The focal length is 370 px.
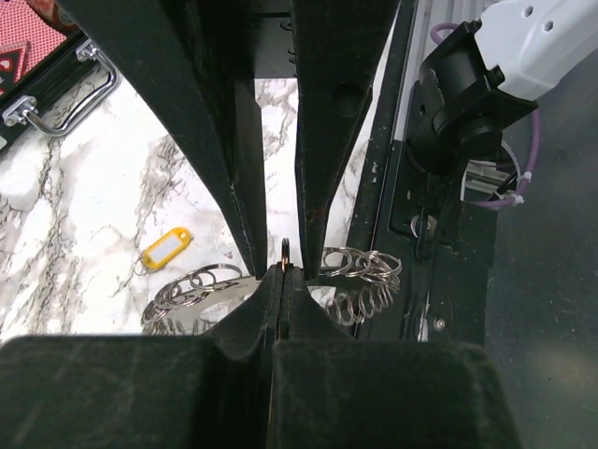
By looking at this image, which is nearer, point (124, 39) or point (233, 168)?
point (124, 39)

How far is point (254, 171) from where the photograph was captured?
133 millimetres

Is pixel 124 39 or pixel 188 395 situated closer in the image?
pixel 188 395

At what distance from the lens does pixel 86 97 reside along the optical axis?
382 millimetres

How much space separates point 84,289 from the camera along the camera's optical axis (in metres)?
0.330

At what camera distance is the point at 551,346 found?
35.7cm

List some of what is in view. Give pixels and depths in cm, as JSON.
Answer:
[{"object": "yellow-tagged key", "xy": [166, 250], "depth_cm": 34.6}]

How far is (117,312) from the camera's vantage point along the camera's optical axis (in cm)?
32.6

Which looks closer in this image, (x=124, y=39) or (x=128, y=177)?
(x=124, y=39)

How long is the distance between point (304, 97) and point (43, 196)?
1.208 feet

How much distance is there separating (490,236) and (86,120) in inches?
17.58

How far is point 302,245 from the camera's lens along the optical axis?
0.133 m

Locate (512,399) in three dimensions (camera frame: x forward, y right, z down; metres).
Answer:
(0.338, 0.197, 0.159)

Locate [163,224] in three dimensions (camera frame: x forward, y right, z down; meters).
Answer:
(0.357, -0.134, -0.004)

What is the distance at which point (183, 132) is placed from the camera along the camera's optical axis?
95 millimetres

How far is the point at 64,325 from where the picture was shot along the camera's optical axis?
318 millimetres

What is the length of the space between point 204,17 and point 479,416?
0.091 meters

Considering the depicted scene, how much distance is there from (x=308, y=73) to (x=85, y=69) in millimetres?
415
